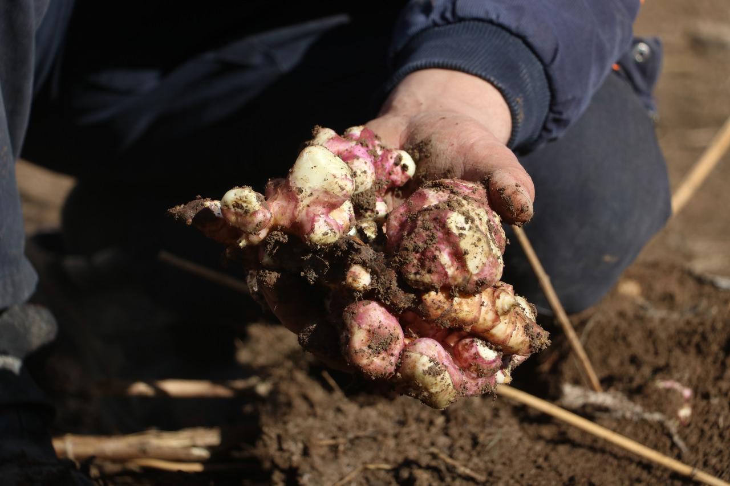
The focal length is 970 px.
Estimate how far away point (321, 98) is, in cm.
67.2
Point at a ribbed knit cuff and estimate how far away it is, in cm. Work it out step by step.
Location: (487, 65)
Edges: (415, 35), (548, 102)
Size in the image = sqrt((548 - 415)^2 + (102 - 35)^2) = 149 px
Real size ≈ 8.5 cm
Distance = focal length * real size / size in the image = 970 * 8.5 / 149 = 55.3 cm
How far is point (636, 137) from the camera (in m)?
0.696
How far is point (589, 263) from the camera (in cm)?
67.0
